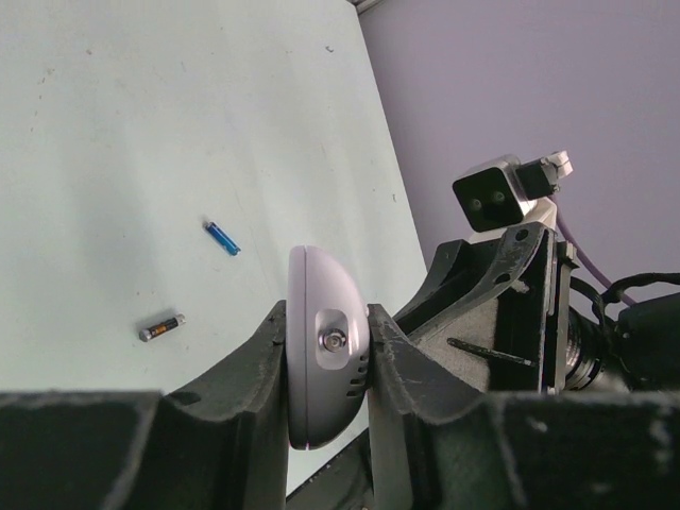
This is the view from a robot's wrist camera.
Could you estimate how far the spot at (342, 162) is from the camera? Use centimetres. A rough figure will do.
71

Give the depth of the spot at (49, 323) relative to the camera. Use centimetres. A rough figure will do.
32

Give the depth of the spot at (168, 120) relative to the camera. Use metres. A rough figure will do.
0.45

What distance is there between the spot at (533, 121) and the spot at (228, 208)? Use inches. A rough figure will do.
23

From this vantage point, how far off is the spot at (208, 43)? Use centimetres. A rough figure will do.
53

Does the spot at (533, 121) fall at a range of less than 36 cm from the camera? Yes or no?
no

